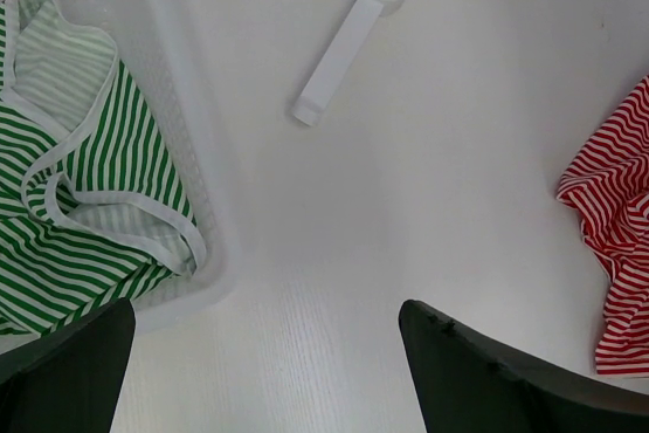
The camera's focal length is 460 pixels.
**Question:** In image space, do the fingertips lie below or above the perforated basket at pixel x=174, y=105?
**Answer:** below

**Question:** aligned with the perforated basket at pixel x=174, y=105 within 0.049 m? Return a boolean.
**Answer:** false

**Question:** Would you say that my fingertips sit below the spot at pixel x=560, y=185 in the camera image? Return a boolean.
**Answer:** true

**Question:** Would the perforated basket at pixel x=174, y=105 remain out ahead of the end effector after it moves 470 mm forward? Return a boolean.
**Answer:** false

